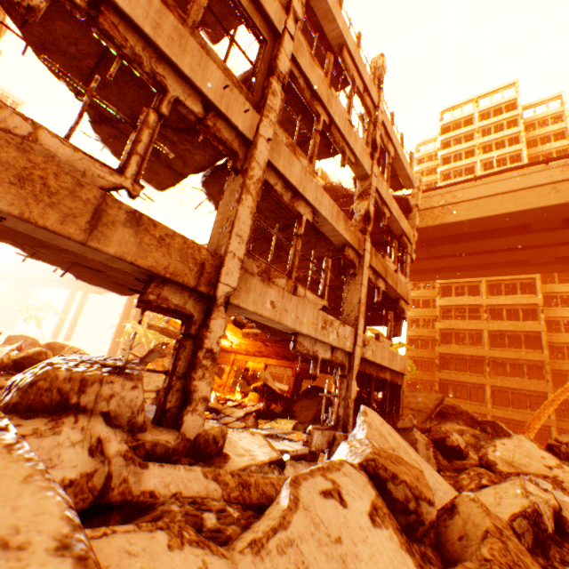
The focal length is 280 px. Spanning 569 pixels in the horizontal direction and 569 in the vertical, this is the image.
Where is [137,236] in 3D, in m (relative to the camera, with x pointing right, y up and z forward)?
(-1.84, 0.61, 3.56)

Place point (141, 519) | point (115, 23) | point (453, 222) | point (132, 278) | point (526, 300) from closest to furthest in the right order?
point (141, 519) < point (115, 23) < point (132, 278) < point (453, 222) < point (526, 300)

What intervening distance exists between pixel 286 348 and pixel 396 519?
376 inches

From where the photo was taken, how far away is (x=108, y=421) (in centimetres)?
311

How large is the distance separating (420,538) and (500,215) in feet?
74.6

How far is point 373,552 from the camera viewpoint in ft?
9.41

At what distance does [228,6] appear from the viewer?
6.06 meters

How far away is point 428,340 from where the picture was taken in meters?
45.0

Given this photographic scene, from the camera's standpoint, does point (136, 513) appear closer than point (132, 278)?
Yes

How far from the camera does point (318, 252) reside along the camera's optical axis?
970 cm

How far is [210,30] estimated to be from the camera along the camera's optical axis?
657 centimetres

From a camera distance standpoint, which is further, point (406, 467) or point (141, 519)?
point (406, 467)

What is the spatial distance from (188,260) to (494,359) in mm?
37403

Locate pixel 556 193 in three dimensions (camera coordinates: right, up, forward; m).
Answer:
(17.41, 5.82, 18.17)

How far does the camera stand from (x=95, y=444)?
2.77 m

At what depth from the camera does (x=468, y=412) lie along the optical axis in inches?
590

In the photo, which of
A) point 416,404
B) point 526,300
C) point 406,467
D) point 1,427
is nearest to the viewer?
point 1,427

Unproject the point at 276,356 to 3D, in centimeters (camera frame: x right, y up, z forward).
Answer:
(-45, -384, 1526)

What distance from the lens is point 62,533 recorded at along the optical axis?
1239mm

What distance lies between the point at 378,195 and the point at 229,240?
25.8ft

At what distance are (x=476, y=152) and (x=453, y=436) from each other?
147 ft

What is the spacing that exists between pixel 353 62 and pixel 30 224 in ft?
34.9

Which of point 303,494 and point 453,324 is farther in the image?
point 453,324
